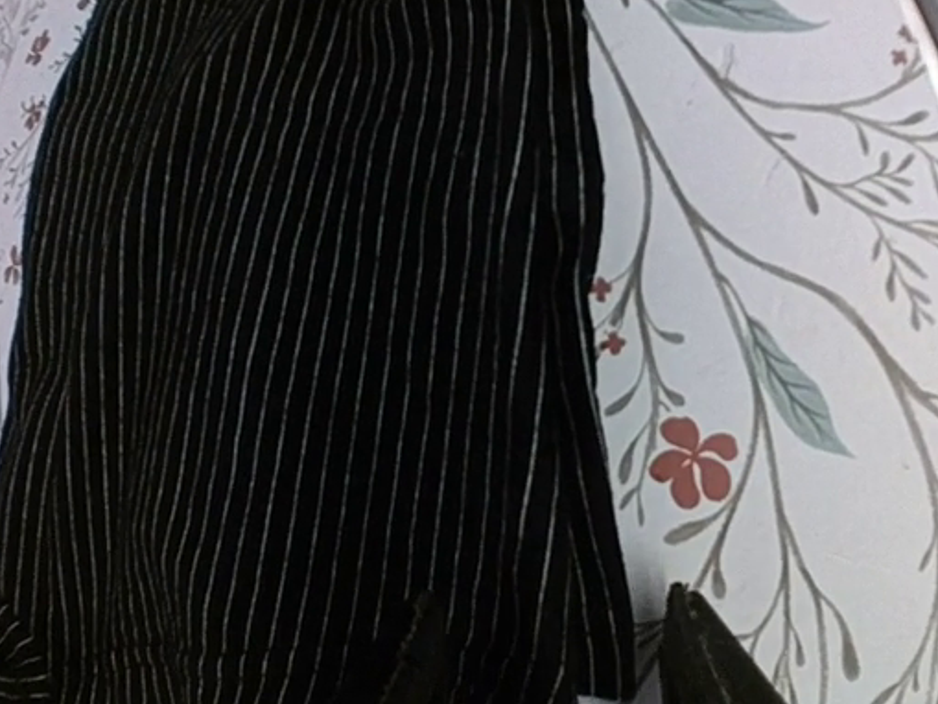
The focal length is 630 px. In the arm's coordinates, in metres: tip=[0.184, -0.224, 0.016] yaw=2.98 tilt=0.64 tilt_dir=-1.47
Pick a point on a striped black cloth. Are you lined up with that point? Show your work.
Striped black cloth: at (303, 365)
Going straight down, the gripper lands at: (564, 604)
Error right in the picture ≈ -0.051 m
Error up in the picture ≈ 0.042 m
Picture right, in the arm's axes = (cos(yaw), sin(yaw)) = (cos(2.98), sin(2.98)) = (-0.987, 0.161)
Picture up, in the arm's axes = (-sin(yaw), cos(yaw)) = (-0.161, -0.987)
Move = error right × picture right + error up × picture up = -0.051 × (-0.987, 0.161) + 0.042 × (-0.161, -0.987) = (0.044, -0.050) m
Goal = tip + move = (0.184, -0.224) + (0.044, -0.050) = (0.228, -0.274) m
Length of the move = √(0.044² + (-0.050)²) = 0.067 m
Lined up (within 0.02 m)? 0.067 ≥ 0.02, so no
